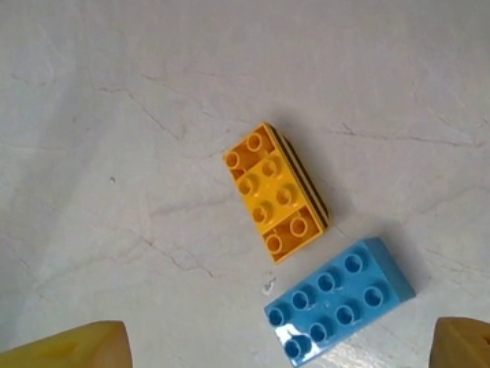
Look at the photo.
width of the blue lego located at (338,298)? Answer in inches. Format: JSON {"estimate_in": 1.2}
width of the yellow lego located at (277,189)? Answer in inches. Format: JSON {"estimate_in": 1.3}
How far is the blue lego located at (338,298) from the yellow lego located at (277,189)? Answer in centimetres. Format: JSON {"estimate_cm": 5.7}
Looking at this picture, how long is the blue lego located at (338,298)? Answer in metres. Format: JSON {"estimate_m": 0.066}
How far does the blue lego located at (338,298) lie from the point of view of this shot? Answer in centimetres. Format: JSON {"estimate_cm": 23.9}
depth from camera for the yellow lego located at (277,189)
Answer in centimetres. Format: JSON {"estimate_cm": 25.7}
